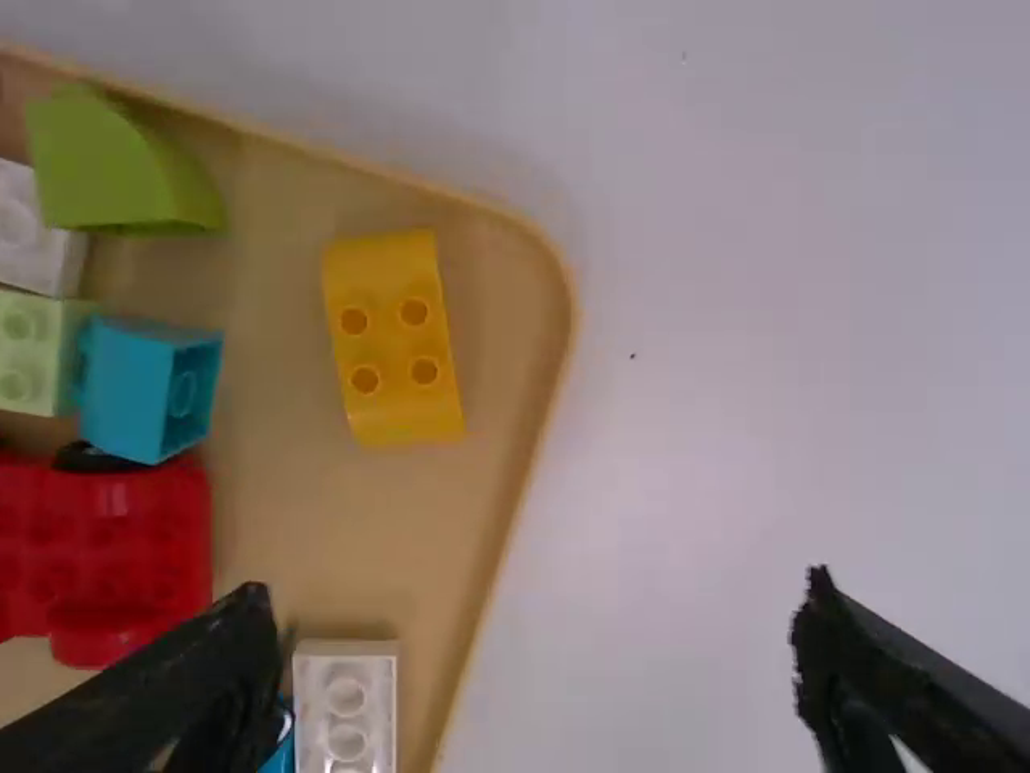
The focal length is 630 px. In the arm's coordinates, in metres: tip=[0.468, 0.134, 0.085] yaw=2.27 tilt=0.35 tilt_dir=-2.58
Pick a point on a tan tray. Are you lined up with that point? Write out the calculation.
Tan tray: at (374, 543)
Going straight down, the gripper lands at: (514, 465)
Gap right in the image ~ -0.045 m
Gap up in the image ~ -0.025 m
Image right, in the arm's axes = (cos(yaw), sin(yaw)) = (cos(2.27), sin(2.27)) = (-0.644, 0.765)
Image up, in the arm's axes = (-sin(yaw), cos(yaw)) = (-0.765, -0.644)
Move = gap right * image right + gap up * image up = -0.045 * (-0.644, 0.765) + (-0.025) * (-0.765, -0.644) = (0.048, -0.018) m
New position = tip + move = (0.468, 0.134) + (0.048, -0.018) = (0.516, 0.116) m
Distance to move = sqrt(0.048**2 + (-0.018)**2) = 0.051 m
Lined up (within 0.02 m)? 0.051 >= 0.02, so no
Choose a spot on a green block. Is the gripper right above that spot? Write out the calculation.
Green block: at (108, 173)
Going straight down, the gripper lands at: (514, 465)
Gap right in the image ~ -0.098 m
Gap up in the image ~ 0.081 m
Image right, in the arm's axes = (cos(yaw), sin(yaw)) = (cos(2.27), sin(2.27)) = (-0.644, 0.765)
Image up, in the arm's axes = (-sin(yaw), cos(yaw)) = (-0.765, -0.644)
Move = gap right * image right + gap up * image up = -0.098 * (-0.644, 0.765) + 0.081 * (-0.765, -0.644) = (0.001, -0.127) m
New position = tip + move = (0.468, 0.134) + (0.001, -0.127) = (0.469, 0.007) m
Distance to move = sqrt(0.001**2 + (-0.127)**2) = 0.127 m
Lined up (within 0.02 m)? 0.127 >= 0.02, so no
